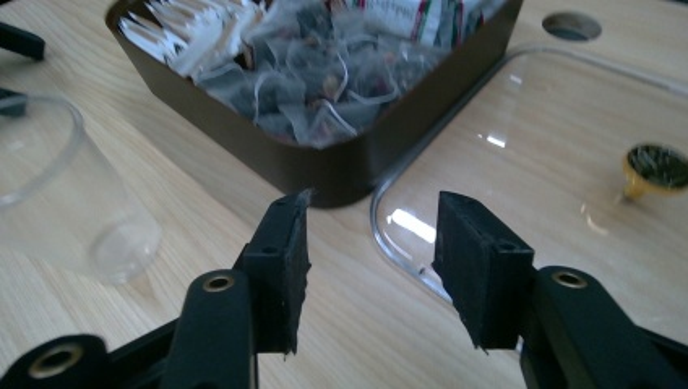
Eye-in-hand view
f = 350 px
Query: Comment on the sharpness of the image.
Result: The image is somewhat soft and blurry overall.
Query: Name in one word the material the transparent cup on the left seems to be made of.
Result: Plastic
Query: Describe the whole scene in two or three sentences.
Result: A black two-fingered gripper reaches over a light wood-grain table. Beyond it is a dark brown open container filled with mesh sachets and paper packets, with a transparent cup on the left. On the right is a clear tray or lid with a small yellow object with a dark top.
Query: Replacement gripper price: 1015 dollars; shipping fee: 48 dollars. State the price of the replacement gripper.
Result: 1015 dollars
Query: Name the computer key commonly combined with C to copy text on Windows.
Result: The Ctrl key
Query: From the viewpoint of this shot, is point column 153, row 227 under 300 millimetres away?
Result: yep
